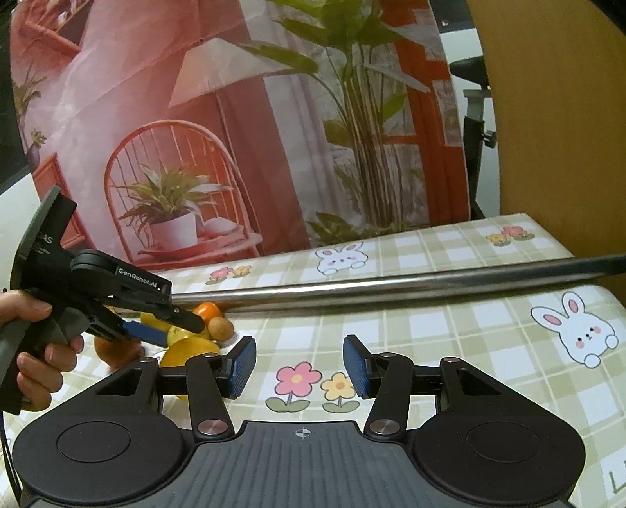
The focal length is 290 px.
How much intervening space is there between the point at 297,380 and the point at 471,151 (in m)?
0.823

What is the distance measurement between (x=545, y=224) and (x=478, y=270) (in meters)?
0.234

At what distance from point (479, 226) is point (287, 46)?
0.493 m

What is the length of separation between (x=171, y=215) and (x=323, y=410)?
63.6 centimetres

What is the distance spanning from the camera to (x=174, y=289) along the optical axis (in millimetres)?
469

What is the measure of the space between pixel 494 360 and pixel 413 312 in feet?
0.320

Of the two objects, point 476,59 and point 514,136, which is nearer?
point 514,136

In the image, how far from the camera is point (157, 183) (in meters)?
0.635

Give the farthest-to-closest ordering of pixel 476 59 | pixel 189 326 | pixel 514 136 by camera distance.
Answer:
pixel 476 59 > pixel 514 136 > pixel 189 326

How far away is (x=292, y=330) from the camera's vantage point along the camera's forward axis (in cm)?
30.1

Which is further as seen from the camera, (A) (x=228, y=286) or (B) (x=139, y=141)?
(B) (x=139, y=141)

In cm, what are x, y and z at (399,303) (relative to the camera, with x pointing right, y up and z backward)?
(10.2, -2.9, -29.0)

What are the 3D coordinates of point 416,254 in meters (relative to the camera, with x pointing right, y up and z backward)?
(0.154, 0.027, -0.367)

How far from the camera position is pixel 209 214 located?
2.204 feet

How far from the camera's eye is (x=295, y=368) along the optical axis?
9.99 inches

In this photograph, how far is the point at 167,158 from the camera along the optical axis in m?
0.600

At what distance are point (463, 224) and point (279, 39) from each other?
496 mm

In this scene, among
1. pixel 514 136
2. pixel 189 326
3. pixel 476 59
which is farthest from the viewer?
pixel 476 59

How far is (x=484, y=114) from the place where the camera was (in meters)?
0.608

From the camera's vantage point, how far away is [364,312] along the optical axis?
0.295 meters

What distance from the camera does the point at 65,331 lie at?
0.619 feet

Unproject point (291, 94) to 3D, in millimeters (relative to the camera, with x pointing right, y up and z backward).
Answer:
(-19, 364, -511)

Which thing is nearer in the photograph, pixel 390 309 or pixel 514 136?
pixel 390 309
